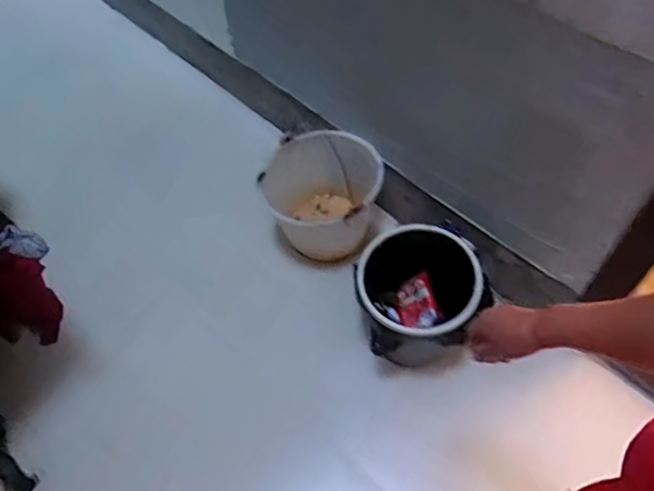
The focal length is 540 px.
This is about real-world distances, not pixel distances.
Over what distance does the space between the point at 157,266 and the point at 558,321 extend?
45.76 inches

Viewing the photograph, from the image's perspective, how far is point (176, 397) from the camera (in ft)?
4.699

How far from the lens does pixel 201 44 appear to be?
6.083 ft

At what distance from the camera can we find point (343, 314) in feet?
4.865

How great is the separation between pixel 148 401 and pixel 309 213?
692 mm

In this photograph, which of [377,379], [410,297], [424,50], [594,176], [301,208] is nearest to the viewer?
[594,176]

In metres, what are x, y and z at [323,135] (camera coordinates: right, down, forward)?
(-0.010, -0.296, 1.452)

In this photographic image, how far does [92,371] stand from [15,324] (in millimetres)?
260

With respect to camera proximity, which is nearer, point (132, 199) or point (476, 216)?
point (476, 216)

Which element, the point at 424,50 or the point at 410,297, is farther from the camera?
the point at 410,297

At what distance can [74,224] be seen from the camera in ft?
5.306

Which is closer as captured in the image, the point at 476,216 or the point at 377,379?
the point at 476,216

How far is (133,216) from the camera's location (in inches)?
59.68

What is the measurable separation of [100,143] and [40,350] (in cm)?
62.5

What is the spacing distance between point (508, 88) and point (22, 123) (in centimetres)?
150.7

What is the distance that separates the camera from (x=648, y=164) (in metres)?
0.856

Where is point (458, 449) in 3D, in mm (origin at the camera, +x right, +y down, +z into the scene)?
(336, 521, 1382)

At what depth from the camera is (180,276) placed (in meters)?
1.470

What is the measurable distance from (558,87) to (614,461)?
88.0 centimetres

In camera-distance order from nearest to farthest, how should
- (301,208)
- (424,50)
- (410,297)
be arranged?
(424,50)
(410,297)
(301,208)

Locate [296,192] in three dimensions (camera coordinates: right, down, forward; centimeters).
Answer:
(-9.1, -15.7, 159.9)

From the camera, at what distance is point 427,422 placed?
4.646 feet

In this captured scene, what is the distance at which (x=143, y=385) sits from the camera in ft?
4.664
